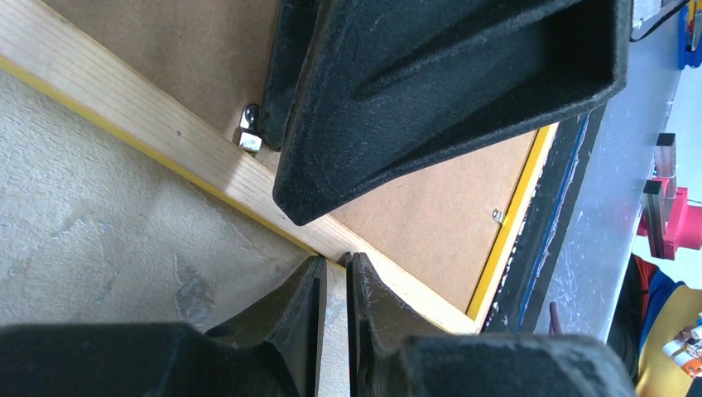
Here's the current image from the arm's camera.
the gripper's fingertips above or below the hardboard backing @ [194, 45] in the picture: Below.
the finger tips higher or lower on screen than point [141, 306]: Higher.
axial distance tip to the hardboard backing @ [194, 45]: 2.6 cm.
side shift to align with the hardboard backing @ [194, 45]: Left: 4.1 cm.
